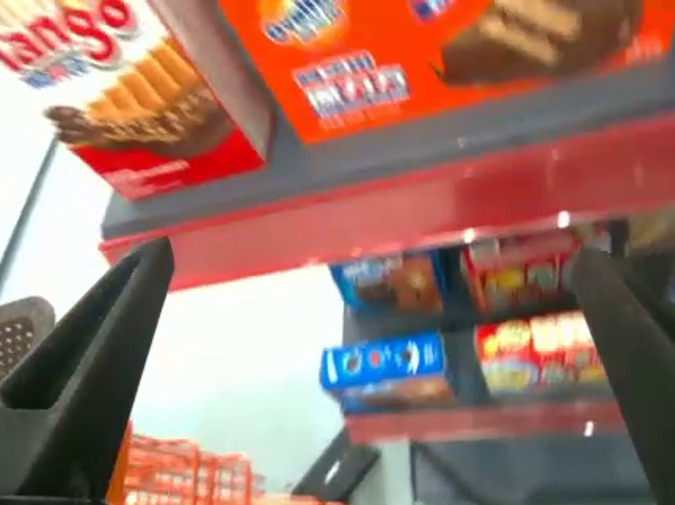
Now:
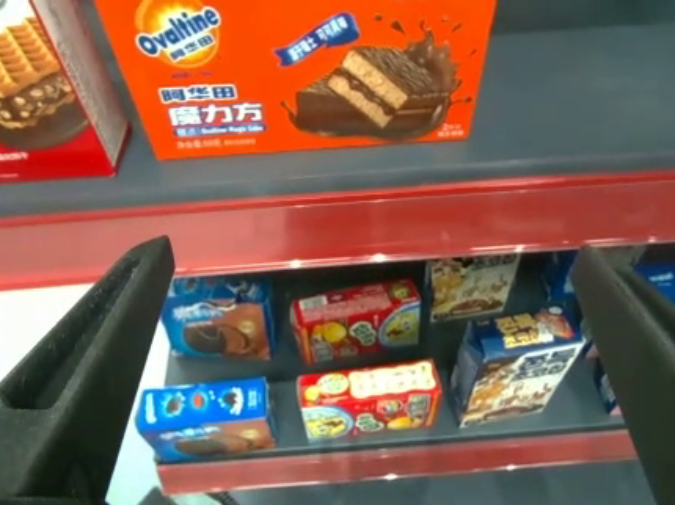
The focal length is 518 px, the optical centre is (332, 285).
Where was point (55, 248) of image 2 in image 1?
[224, 247]
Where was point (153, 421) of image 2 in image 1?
[335, 378]
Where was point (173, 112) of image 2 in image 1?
[311, 93]
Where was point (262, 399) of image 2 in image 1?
[438, 355]
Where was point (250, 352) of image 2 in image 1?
[422, 305]
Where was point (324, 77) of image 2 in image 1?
[472, 23]
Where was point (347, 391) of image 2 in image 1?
[530, 343]
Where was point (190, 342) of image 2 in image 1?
[363, 299]
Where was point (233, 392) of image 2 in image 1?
[408, 349]
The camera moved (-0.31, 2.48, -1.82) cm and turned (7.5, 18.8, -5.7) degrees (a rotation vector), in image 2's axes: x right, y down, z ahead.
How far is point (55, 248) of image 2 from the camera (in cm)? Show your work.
Same point in image 1: (224, 247)
Lens distortion: small
Without the rotation = (224, 247) rotated by (-7.5, -18.8, 5.7) degrees = (28, 294)
Disparity in y = 294 - 248 = 46 px
Pixels from centre = 294 - 285 = 9 px
Depth = (focal length * move down - pixels from centre * move ahead) / disparity = (518 * 2.48 - 9 * (-1.82)) / 46 = (1284.64 - (-16.38)) / 46 = 1301.02 / 46 = 28.3 cm
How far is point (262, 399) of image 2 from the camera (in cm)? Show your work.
Same point in image 1: (438, 355)
Lens distortion: small
Without the rotation = (438, 355) rotated by (-7.5, -18.8, 5.7) degrees = (256, 427)
Disparity in y = 427 - 399 = 28 px
Pixels from centre = 427 - 285 = 142 px
Depth = (focal length * move down - pixels from centre * move ahead) / disparity = (518 * 2.48 - 142 * (-1.82)) / 28 = (1284.64 - (-258.44)) / 28 = 1543.08 / 28 = 55.1 cm
